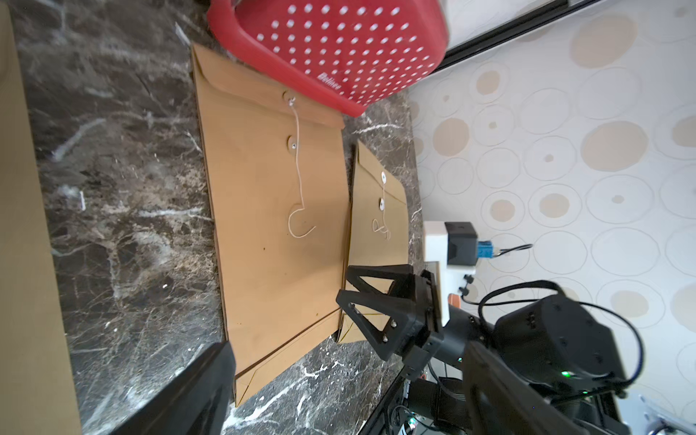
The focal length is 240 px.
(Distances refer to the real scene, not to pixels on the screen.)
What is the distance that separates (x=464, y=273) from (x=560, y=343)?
82 millimetres

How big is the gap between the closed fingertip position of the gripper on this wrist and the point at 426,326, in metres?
0.161

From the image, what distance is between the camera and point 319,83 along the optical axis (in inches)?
12.96

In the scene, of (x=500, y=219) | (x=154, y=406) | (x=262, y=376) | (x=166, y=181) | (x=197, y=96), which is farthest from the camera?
(x=500, y=219)

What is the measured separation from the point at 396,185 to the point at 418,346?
0.412m

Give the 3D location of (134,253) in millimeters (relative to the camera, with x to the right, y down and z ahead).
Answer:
(-164, 26, 190)

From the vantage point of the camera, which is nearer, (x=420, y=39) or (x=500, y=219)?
(x=420, y=39)

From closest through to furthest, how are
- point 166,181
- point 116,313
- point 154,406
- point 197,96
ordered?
point 154,406, point 116,313, point 166,181, point 197,96

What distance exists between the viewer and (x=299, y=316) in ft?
1.031

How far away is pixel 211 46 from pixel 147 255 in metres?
0.205

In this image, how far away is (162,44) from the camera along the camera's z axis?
0.218m

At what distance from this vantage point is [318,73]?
0.309 meters

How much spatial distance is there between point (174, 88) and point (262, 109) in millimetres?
93

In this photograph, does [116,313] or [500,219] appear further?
[500,219]

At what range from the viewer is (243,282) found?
25.7 cm

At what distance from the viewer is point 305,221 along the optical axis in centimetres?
33.9

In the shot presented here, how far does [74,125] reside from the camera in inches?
6.68

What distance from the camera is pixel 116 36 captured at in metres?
0.192

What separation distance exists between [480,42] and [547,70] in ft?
0.598

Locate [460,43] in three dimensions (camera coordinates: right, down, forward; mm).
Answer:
(326, -460, 685)

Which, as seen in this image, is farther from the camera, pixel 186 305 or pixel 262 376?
pixel 262 376

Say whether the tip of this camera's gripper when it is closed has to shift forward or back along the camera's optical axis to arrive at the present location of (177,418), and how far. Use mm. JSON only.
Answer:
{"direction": "back", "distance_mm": 27}

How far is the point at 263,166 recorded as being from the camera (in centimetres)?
29.0

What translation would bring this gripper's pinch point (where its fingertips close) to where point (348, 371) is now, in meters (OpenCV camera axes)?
(0.006, 0.181, 0.296)

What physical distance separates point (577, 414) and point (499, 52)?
2.562 ft

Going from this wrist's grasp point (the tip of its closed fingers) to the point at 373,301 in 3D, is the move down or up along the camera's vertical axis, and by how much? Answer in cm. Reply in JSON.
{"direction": "down", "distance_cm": 2.8}

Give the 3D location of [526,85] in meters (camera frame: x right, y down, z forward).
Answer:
(0.475, -0.324, 0.636)
